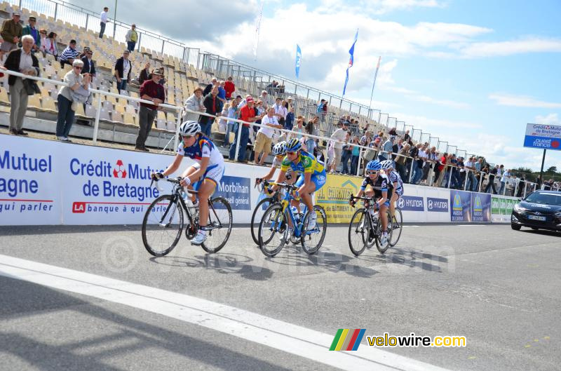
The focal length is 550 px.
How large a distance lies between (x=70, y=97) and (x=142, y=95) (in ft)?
6.77

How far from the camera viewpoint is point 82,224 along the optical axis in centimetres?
1027

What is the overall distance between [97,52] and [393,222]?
14.6 meters

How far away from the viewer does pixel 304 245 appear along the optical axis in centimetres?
1012

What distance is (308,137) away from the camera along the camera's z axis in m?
18.0

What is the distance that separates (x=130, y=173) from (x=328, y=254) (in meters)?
4.37

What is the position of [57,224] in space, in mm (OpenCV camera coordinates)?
(-3992, 702, 9852)

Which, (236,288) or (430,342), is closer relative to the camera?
(430,342)

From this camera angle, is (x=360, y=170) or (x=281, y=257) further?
(x=360, y=170)

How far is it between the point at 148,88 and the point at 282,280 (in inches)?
305

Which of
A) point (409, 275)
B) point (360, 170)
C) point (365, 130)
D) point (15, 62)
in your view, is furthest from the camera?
point (365, 130)

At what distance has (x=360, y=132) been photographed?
30016 millimetres

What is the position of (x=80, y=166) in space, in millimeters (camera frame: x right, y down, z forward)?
(-3754, -355, 10336)

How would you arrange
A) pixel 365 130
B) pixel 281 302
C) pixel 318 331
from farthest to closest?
pixel 365 130, pixel 281 302, pixel 318 331

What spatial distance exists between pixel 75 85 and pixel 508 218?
2670cm

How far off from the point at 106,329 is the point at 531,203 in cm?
2258

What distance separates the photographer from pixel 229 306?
19.4 feet

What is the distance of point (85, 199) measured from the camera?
34.0 ft

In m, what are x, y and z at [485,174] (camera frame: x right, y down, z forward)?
(11.36, -0.58, 30.53)

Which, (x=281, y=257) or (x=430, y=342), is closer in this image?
(x=430, y=342)

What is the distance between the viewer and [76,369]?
149 inches

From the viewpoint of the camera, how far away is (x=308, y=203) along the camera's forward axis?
10.0m

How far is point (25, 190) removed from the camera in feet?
30.8
